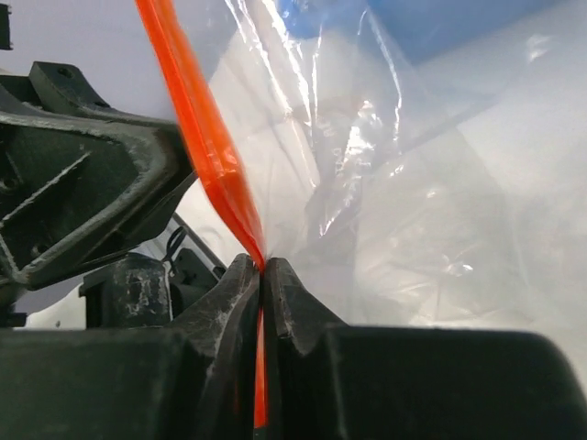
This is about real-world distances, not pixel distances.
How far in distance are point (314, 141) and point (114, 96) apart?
317 millimetres

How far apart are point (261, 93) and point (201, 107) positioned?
0.41 meters

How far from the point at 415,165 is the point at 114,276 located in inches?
11.04

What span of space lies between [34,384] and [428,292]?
1.036 ft

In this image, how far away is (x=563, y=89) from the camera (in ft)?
0.95

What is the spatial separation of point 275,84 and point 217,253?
0.22m

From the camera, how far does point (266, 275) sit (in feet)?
0.42

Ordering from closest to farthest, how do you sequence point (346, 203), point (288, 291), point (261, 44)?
1. point (288, 291)
2. point (346, 203)
3. point (261, 44)

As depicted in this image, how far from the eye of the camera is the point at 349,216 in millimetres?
377

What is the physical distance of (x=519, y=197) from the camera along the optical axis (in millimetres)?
292

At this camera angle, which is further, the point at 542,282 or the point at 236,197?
the point at 542,282

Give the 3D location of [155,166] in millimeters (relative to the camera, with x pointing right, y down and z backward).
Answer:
(-41, -16, -114)

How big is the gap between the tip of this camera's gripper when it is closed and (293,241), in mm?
261

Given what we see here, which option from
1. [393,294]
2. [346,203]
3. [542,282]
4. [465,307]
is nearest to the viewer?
[542,282]

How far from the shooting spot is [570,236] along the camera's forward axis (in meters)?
0.27

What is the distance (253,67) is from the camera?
20.42 inches

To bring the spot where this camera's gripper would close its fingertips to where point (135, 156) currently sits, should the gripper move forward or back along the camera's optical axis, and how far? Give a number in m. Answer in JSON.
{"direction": "back", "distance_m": 0.033}

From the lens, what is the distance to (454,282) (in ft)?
1.00

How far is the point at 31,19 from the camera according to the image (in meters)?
0.45

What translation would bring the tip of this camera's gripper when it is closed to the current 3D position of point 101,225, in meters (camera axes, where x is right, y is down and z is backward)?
(-0.052, -0.016, 0.022)

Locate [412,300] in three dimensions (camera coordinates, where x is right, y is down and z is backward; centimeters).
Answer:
(9.4, 6.4, -32.2)

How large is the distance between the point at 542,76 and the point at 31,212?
0.34 metres

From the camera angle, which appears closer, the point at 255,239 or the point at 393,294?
the point at 255,239

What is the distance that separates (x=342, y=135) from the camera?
40.3cm

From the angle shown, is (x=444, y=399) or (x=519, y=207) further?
(x=519, y=207)

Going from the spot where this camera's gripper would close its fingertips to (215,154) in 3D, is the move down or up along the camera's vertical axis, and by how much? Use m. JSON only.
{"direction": "up", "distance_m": 0.035}

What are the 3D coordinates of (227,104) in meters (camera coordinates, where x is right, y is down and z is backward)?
(-0.091, -0.159, -0.538)
